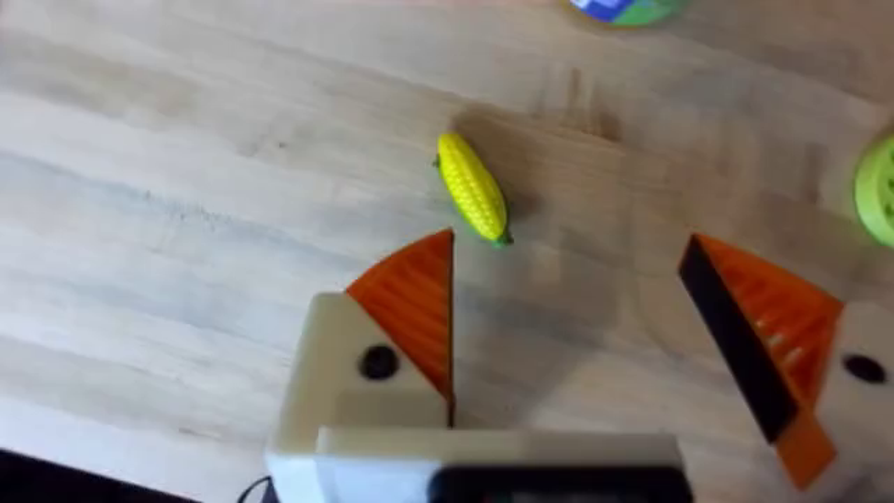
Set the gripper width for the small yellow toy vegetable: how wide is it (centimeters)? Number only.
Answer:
3.6
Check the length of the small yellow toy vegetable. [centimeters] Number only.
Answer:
9.6
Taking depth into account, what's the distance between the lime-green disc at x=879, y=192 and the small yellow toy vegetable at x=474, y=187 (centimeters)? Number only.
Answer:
32.6
